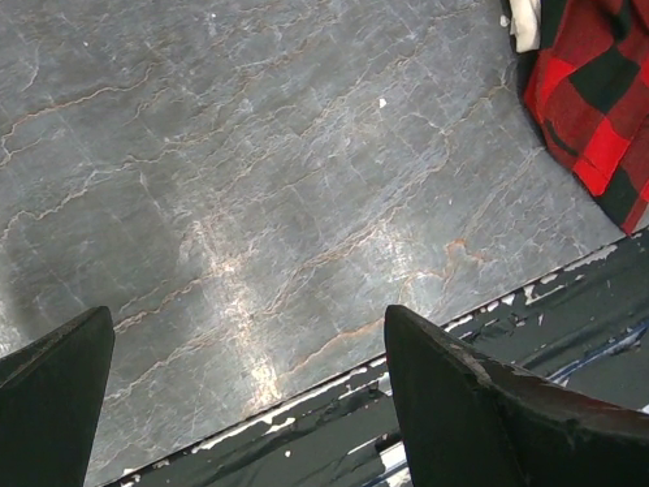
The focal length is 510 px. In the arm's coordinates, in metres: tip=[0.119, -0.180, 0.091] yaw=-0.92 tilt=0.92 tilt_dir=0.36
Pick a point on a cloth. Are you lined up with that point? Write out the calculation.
Cloth: pixel (591, 97)
Where the gripper would land if it went straight down: (181, 295)
Gap right in the picture ≈ 0.250 m
Gap up in the picture ≈ 0.110 m
Picture right, in the arm's axes = (cos(yaw), sin(yaw)) = (cos(-0.92), sin(-0.92)) = (0.606, -0.796)
Picture up, in the arm's axes = (-sin(yaw), cos(yaw)) = (0.796, 0.606)
Move = gap right * picture right + gap up * picture up = 0.250 * (0.606, -0.796) + 0.110 * (0.796, 0.606) = (0.239, -0.132) m
Target = tip + move = (0.119, -0.180) + (0.239, -0.132) = (0.358, -0.312) m
Length of the move = sqrt(0.239^2 + (-0.132)^2) = 0.273 m
Lined up (within 0.02 m)? 0.273 >= 0.02, so no
